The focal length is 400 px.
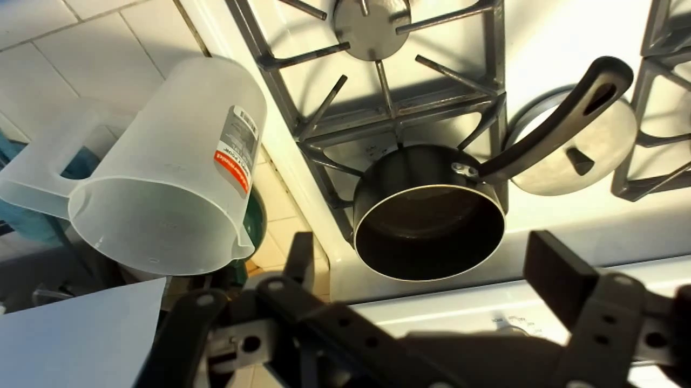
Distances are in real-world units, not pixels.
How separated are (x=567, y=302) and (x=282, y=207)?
0.505 metres

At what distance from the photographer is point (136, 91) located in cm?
46.6

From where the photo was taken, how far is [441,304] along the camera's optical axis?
568mm

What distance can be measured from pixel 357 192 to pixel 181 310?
1.333ft

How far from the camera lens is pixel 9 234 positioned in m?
0.643

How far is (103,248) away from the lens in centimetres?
34.7

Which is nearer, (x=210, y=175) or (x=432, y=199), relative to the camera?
(x=210, y=175)

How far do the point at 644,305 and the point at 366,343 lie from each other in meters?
0.078

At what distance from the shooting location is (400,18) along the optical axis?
1.336 feet

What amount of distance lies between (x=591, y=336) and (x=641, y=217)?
25.24 inches

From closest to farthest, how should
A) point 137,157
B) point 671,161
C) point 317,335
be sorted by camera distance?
point 317,335 → point 137,157 → point 671,161

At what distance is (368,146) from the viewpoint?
0.546m

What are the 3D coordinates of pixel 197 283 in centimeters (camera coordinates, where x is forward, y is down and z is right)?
(56.1, 12.2, -21.4)

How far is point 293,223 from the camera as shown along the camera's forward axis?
0.632 meters

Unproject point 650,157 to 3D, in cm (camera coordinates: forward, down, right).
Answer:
(52.8, -5.3, 40.2)

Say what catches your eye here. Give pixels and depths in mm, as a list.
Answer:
- pot (411,166): 456 mm

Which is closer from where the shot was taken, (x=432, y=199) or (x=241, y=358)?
(x=241, y=358)

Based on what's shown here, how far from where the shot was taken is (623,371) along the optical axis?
0.075 metres
